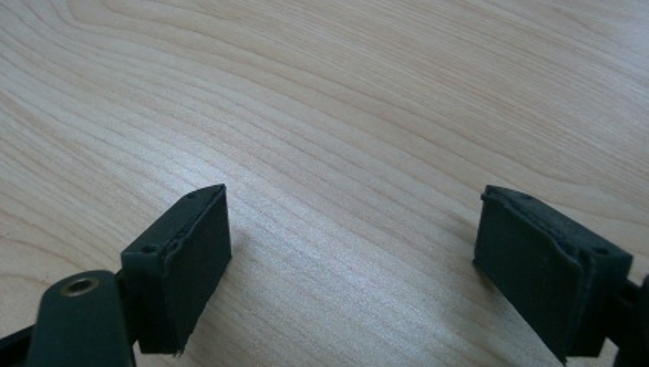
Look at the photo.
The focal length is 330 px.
depth of the spot at (x=427, y=298)
Use centimetres.
9.7
depth of the spot at (x=362, y=81)
Use centimetres.
13.9
depth of the spot at (x=634, y=176)
Use centimetres.
11.6
depth of the spot at (x=271, y=100)
Use centimetres.
13.4
depth of the spot at (x=473, y=329)
Use centimetres.
9.3
depth of the spot at (x=238, y=90)
Use centimetres.
13.7
